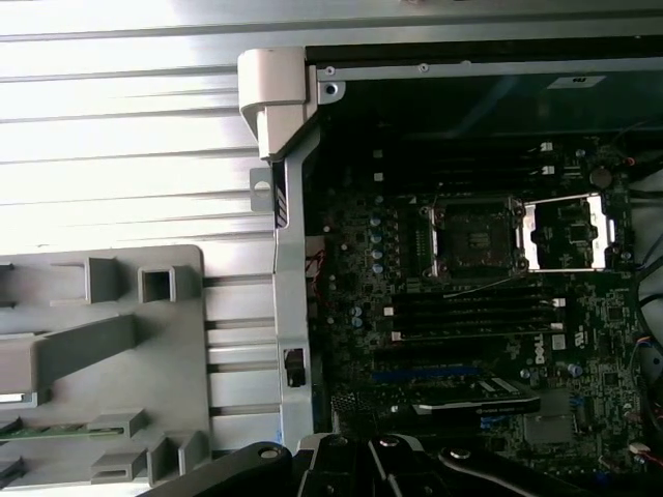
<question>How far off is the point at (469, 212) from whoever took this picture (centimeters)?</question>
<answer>Maybe 36.4 centimeters.</answer>
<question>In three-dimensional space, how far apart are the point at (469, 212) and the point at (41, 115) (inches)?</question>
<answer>The distance is about 16.0 inches.</answer>
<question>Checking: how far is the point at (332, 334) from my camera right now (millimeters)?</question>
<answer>That's 360 millimeters.</answer>
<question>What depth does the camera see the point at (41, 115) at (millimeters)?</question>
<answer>Around 383 millimeters.</answer>
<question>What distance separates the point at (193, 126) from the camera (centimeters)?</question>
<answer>About 38.5 centimeters.</answer>
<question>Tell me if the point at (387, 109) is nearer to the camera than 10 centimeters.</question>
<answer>no</answer>
